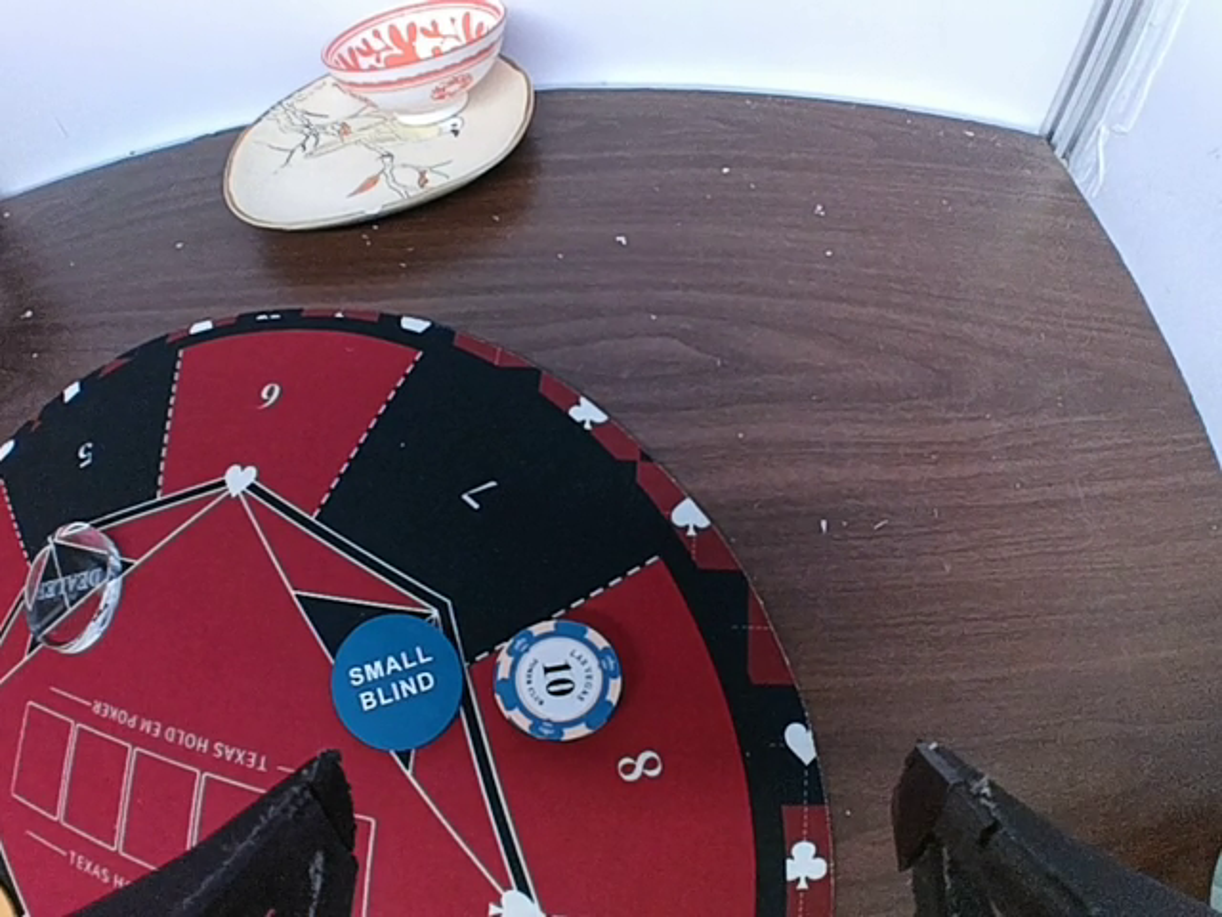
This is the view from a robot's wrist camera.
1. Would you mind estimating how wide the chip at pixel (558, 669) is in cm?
About 4.1 centimeters.
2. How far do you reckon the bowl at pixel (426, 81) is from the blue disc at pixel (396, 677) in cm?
Roughly 30.1 centimeters in a straight line.
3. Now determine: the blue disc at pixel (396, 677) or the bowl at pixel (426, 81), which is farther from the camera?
The bowl is the farther one.
